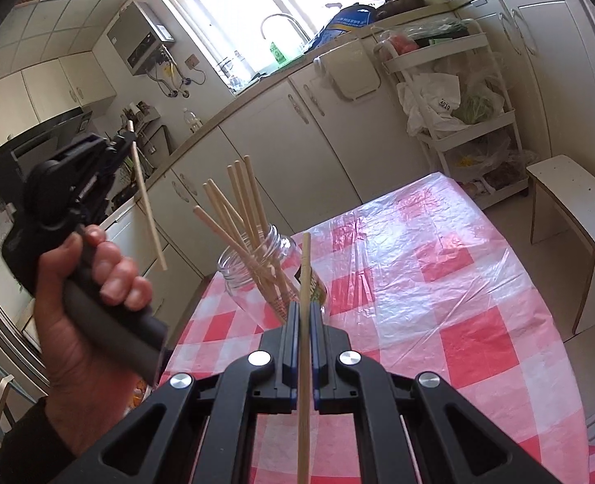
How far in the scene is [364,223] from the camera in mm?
371

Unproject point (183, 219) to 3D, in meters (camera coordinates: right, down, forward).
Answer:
(-0.656, -0.130, 1.345)

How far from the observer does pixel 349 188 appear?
1076 millimetres

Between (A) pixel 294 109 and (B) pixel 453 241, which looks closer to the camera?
(B) pixel 453 241

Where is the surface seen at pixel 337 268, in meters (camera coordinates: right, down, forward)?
(0.053, 0.035, 0.328)

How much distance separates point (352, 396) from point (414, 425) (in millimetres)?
23

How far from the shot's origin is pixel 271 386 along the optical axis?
6.9cm

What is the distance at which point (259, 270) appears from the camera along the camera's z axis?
216 millimetres

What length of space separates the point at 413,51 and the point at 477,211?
572mm

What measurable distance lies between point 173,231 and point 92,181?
4.468ft

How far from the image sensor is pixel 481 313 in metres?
0.162

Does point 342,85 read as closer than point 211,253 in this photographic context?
Yes

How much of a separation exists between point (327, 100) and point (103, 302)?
0.964 m

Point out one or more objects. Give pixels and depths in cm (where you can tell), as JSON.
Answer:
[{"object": "clear glass jar", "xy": [258, 275]}, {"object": "white trolley", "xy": [463, 108], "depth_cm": 57.9}, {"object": "red-and-white checked table", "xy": [447, 301], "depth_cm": 19.4}, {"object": "white stool", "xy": [582, 215]}]

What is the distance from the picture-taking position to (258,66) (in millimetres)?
1324

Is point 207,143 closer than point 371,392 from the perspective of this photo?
No

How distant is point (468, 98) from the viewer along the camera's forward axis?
55.1 centimetres

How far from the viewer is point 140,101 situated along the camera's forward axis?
4.638 ft
